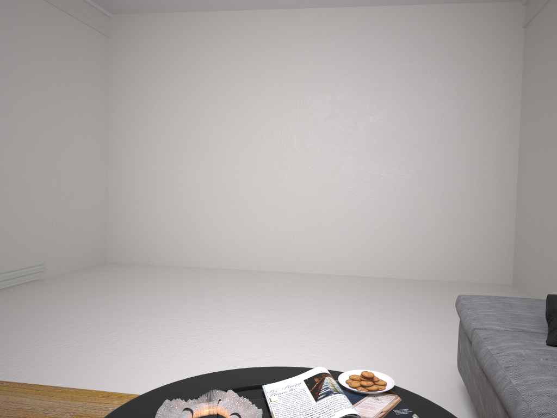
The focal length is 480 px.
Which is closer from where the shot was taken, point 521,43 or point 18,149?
point 18,149

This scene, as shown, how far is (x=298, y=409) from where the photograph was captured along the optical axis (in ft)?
4.09

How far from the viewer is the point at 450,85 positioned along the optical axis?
559 cm

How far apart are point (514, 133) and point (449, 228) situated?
1299 millimetres

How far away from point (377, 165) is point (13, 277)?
4046 mm

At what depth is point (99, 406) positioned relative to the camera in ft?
7.28

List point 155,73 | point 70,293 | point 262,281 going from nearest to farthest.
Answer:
1. point 70,293
2. point 262,281
3. point 155,73

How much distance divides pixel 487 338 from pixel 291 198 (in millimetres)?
4104

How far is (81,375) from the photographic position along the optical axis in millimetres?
2592

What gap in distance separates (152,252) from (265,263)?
1.51 meters

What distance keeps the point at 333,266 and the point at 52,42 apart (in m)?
4.01

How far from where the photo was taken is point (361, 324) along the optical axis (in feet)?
12.2

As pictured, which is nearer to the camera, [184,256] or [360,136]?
[360,136]

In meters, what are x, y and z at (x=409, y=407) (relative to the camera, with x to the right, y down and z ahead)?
(0.30, 0.54, 1.30)

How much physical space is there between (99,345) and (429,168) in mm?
4054

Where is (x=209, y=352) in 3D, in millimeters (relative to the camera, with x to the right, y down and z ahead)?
(-554, 893, 3013)

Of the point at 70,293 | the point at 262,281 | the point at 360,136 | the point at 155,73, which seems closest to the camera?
the point at 70,293

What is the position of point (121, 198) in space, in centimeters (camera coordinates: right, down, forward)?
(-230, -15, 629)

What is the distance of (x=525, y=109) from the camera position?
5.30 m

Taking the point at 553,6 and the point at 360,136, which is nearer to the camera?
the point at 553,6

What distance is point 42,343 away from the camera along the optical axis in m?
3.10

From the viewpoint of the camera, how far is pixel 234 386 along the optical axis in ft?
4.63

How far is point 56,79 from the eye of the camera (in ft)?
17.2
